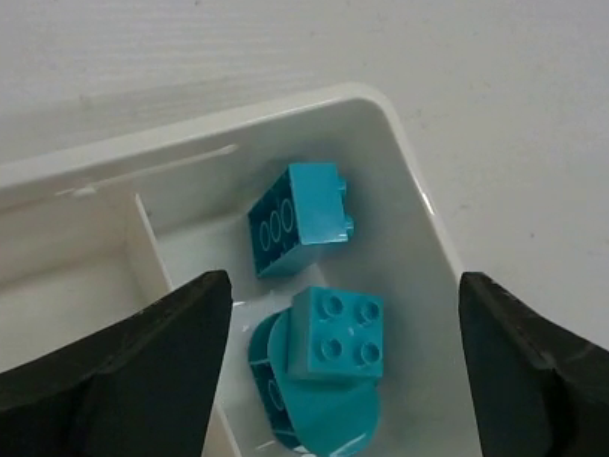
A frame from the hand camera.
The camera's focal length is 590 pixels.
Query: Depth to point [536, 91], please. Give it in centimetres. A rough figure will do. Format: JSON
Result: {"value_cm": 36}
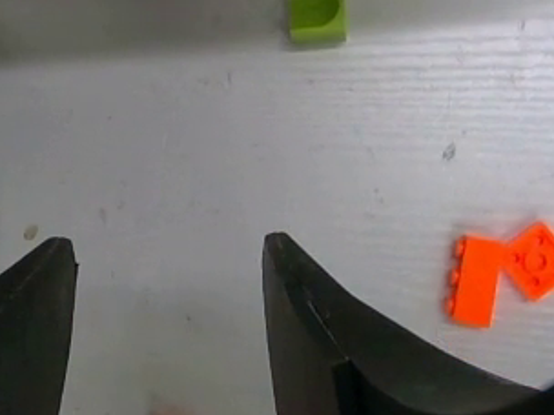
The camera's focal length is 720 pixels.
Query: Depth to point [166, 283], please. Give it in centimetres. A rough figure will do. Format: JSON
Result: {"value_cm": 22}
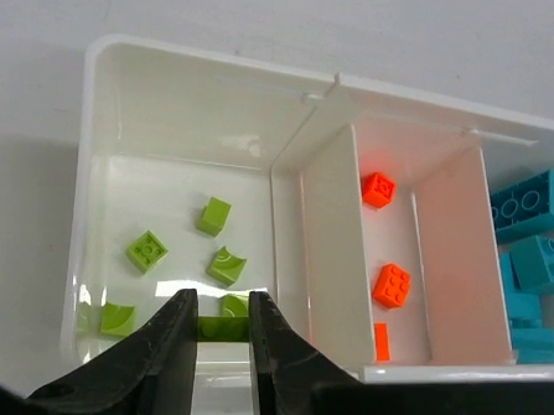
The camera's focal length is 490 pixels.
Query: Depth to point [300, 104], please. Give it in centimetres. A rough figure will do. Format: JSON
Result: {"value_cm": 25}
